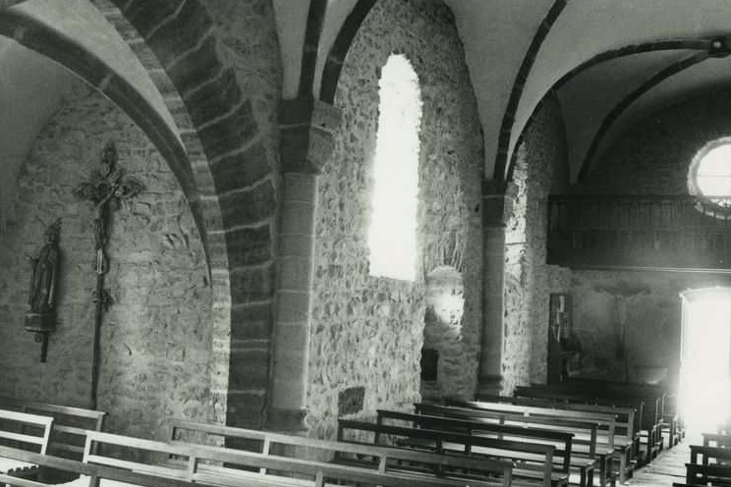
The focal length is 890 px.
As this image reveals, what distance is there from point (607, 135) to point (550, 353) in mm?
4901

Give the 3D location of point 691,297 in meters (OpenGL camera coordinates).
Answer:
(6.34, -1.04, -17.24)

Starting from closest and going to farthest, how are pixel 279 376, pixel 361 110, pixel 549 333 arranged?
pixel 279 376 < pixel 361 110 < pixel 549 333

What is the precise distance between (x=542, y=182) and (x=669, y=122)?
141 inches

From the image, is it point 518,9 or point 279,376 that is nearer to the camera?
point 279,376

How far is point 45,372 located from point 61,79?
334cm

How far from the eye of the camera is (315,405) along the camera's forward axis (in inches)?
340

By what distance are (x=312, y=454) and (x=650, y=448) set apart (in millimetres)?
5178

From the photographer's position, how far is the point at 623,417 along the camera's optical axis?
10.6 m

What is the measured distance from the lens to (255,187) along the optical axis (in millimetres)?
7820

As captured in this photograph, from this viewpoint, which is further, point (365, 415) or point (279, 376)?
point (365, 415)

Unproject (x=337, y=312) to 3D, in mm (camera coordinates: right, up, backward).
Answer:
(-279, -693, -8992)

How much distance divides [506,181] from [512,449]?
603 centimetres

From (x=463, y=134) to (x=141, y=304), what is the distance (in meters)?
4.83

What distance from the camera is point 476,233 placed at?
1243cm

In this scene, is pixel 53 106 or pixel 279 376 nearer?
pixel 279 376

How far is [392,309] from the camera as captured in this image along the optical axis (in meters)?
10.2

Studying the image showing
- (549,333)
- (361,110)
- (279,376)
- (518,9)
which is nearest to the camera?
(279,376)

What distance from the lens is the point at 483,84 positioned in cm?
1212

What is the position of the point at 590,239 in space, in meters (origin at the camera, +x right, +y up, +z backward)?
(4.13, 0.08, -16.25)

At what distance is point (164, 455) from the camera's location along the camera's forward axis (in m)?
9.52

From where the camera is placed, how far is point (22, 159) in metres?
10.5

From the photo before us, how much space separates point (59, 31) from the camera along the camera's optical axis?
8496 mm
